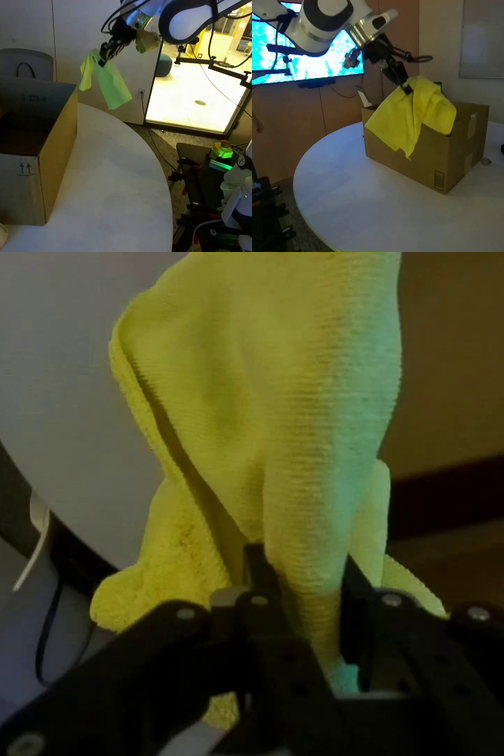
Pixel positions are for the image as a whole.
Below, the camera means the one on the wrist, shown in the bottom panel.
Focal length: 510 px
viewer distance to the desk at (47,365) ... 58.0cm
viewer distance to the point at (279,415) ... 13.9cm
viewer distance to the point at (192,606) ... 12.1cm
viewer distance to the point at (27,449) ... 68.6cm
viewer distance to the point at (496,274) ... 42.9cm
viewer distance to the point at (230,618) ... 12.7cm
